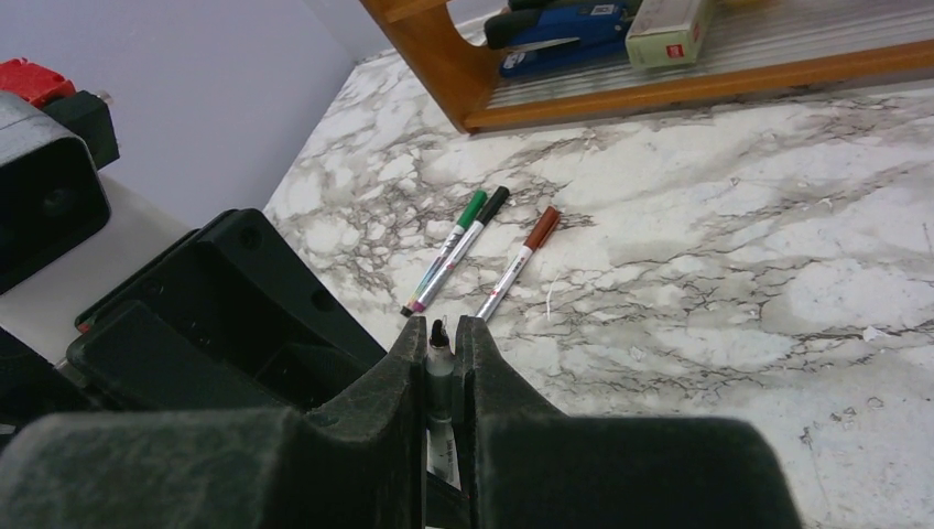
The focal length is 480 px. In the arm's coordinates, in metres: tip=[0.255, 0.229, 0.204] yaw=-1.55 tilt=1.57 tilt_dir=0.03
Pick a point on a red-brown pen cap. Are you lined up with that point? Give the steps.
Red-brown pen cap: at (550, 219)
Where the gripper would land if it went straight down: (628, 477)
Offset right in the picture: about -0.016 m
Offset up in the picture: about 0.203 m
Picture right, in the arm's axes = (cos(yaw), sin(yaw)) = (cos(-1.55), sin(-1.55)) = (0.021, -1.000)
Picture up, in the arm's axes = (-sin(yaw), cos(yaw)) = (1.000, 0.021)
Move = offset right * picture right + offset up * picture up = -0.016 * (0.021, -1.000) + 0.203 * (1.000, 0.021) = (0.203, 0.020) m
Target = tip + move = (0.255, 0.229) + (0.203, 0.020) = (0.458, 0.249) m
Distance to move = sqrt(0.203^2 + 0.020^2) = 0.204 m
Lined up (within 0.02 m)? 0.204 >= 0.02, so no
